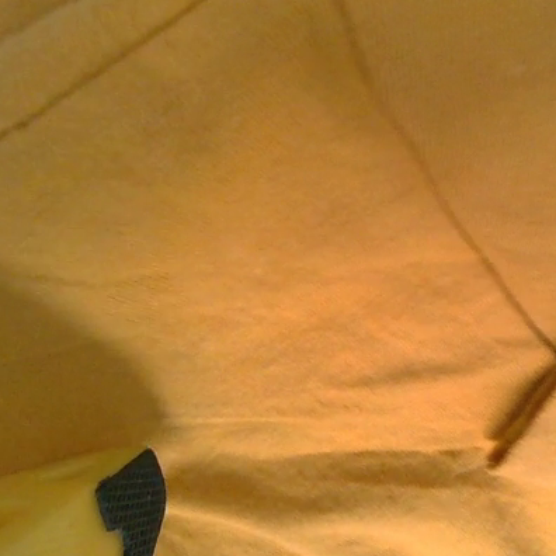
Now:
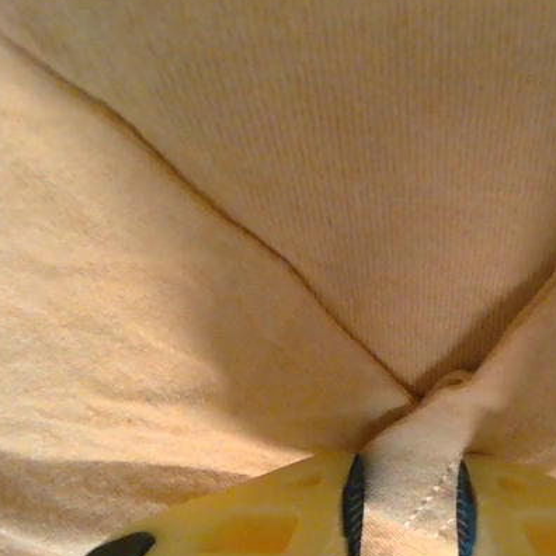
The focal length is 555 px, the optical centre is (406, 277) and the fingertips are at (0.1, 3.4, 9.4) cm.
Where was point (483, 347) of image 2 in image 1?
out of view
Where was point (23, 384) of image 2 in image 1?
[271, 386]
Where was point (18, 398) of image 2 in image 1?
[265, 400]
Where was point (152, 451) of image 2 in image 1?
[351, 438]
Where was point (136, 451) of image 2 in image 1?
[339, 440]
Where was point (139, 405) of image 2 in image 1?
[358, 390]
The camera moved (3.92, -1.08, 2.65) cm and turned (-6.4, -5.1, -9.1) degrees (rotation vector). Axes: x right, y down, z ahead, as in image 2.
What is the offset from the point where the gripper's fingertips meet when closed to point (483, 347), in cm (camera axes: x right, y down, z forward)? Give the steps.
Match in image 1: out of view, so can't triangulate
Estimated depth: about 8.5 cm
Right of the camera = (x - centre x) * depth / focal length = (483 - 406) * 8.5 / 555 = 1.2 cm
Down from the camera = (y - centre y) * depth / focal length = (347 - 277) * 8.5 / 555 = 1.1 cm
Offset = (right, down, depth) - fingertips = (1.2, 1.1, 8.5) - (0.1, 3.4, 9.4) = (1.1, -2.3, -0.9) cm
Between the fingers? no
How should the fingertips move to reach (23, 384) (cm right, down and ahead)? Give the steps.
Match in image 1: (271, 386)
Lens distortion: small
With the camera's turn undone = (271, 386) rotated by (6.4, 5.1, 9.1) degrees = (314, 304)
Disparity in x = 314 - 23 = 291 px
Pixels from centre = 314 - 406 = -92 px
Depth = (focal length * move right - pixels from centre * move ahead) / disparity = (555 * 3.92 - (-92) * 2.65) / 291 = (2175.6 - (-243.8)) / 291 = 2419.4 / 291 = 8.3 cm
Right of the camera = (x - centre x) * depth / focal length = (23 - 406) * 8.3 / 555 = -5.7 cm
Down from the camera = (y - centre y) * depth / focal length = (384 - 277) * 8.3 / 555 = 1.6 cm
Offset = (right, down, depth) - fingertips = (-5.7, 1.6, 8.3) - (0.1, 3.4, 9.4) = (-5.8, -1.8, -1.1) cm
Between the fingers? no
